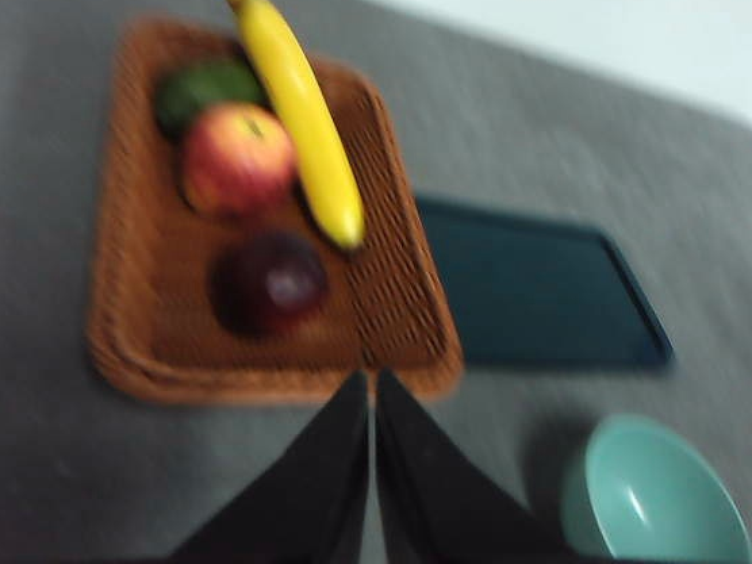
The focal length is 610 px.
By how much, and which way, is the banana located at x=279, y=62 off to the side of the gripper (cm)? 6.5 cm left, roughly.
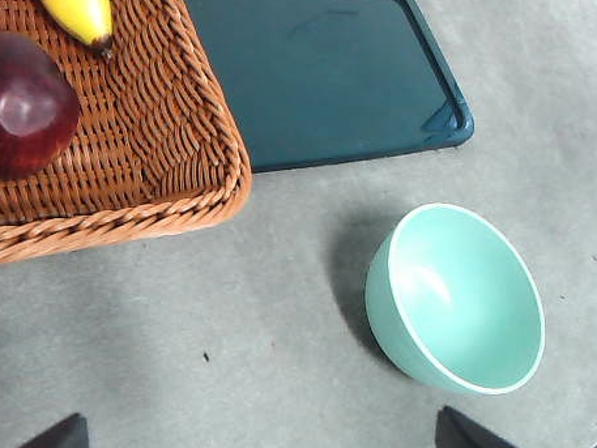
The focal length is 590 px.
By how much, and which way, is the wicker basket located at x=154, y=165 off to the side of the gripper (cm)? 6.2 cm left, roughly.
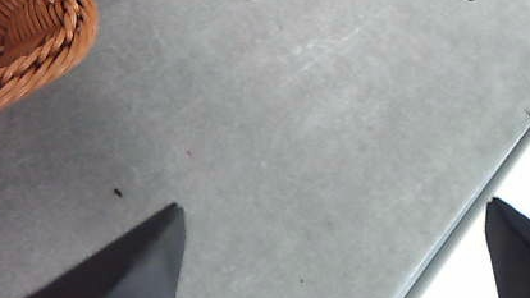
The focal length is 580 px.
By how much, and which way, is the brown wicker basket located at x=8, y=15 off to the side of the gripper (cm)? 16.5 cm left, roughly.
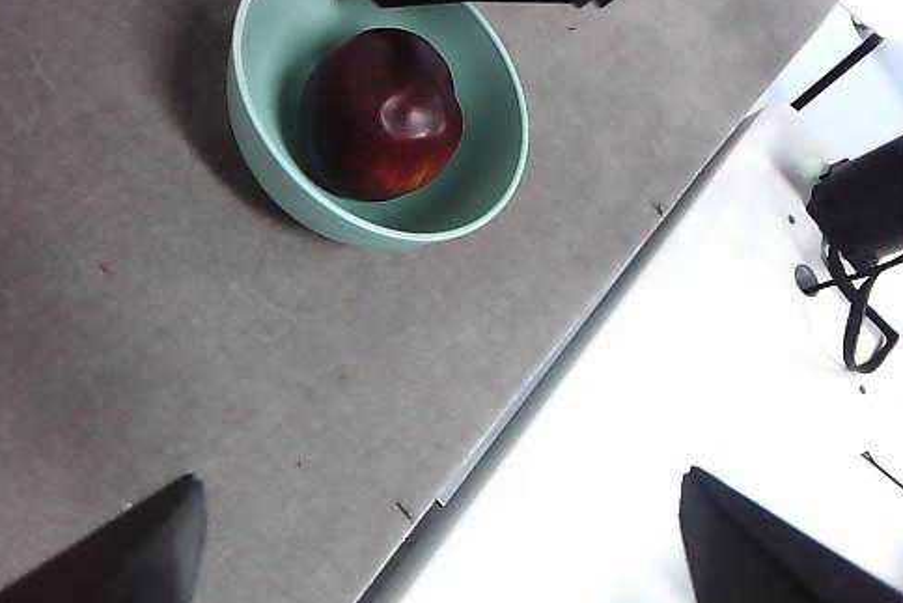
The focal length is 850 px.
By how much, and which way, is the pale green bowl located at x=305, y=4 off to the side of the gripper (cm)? 5.6 cm left, roughly.
